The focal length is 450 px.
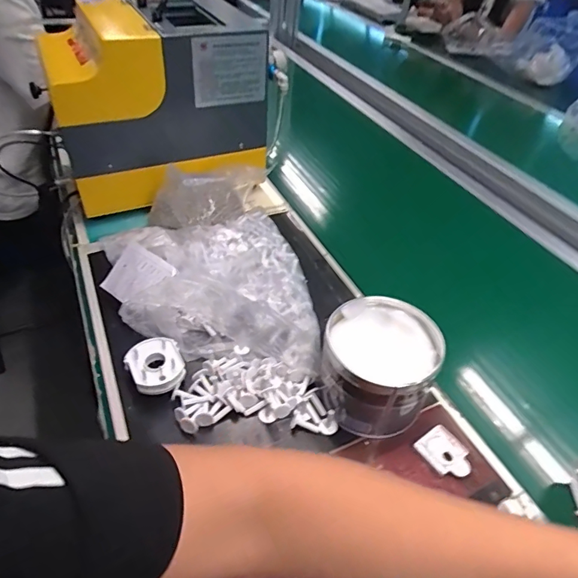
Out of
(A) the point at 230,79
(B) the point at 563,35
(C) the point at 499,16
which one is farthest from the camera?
(C) the point at 499,16

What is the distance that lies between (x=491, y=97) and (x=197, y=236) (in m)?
1.932

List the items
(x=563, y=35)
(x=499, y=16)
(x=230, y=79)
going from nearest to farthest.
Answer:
(x=230, y=79) → (x=563, y=35) → (x=499, y=16)

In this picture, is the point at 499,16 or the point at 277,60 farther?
the point at 499,16

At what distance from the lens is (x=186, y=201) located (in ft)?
2.309

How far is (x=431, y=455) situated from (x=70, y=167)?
860 millimetres

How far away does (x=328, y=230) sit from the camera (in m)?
2.000

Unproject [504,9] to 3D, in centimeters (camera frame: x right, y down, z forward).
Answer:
(92.2, -119.9, 190.9)

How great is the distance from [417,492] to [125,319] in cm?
39.8

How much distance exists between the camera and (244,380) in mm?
544

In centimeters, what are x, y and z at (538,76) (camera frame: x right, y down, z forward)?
(86.2, -73.4, 153.8)

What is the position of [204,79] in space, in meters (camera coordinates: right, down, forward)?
(-0.128, -0.317, 0.675)

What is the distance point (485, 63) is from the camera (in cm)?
185.1

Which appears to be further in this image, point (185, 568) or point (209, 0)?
point (209, 0)

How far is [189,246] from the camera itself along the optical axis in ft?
2.197

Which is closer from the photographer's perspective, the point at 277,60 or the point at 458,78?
the point at 277,60

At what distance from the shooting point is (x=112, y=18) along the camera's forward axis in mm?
751

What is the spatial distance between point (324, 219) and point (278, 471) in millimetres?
1744

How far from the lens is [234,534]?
0.266 m

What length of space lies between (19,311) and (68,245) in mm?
1166

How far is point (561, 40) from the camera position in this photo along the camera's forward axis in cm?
167.9

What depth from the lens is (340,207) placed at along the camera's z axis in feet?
6.522

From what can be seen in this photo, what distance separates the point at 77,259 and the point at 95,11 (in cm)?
40.1
